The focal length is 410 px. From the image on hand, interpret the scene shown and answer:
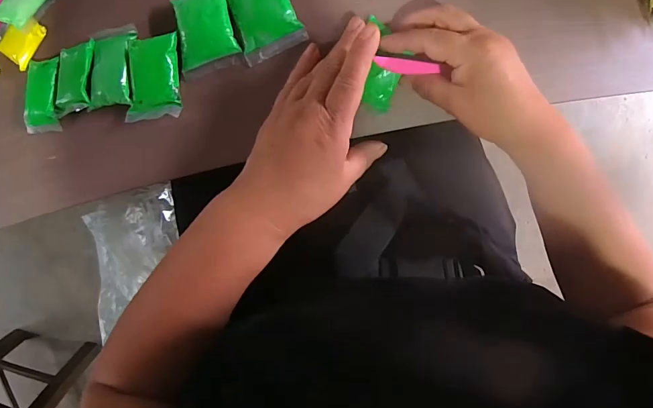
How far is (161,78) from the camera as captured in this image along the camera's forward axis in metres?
0.32

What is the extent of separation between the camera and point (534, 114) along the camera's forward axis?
0.870 ft

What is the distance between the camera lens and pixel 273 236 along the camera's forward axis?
0.29 meters

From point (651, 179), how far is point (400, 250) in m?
1.15

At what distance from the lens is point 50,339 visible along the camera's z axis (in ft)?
3.24

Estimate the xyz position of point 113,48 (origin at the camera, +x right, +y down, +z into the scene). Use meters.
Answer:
(-0.194, -0.131, 0.312)

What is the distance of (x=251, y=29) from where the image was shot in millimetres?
322

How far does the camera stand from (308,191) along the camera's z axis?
28.9cm

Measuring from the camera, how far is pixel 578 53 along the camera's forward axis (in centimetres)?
32.5

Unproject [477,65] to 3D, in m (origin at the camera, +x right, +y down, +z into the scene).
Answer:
(0.102, -0.097, 0.261)

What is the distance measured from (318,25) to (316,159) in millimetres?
128

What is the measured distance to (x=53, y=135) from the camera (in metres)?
0.33

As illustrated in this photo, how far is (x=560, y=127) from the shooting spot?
0.27 metres

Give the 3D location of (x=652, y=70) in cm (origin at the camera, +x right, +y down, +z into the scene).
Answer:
(35.5, -15.1, 33.5)
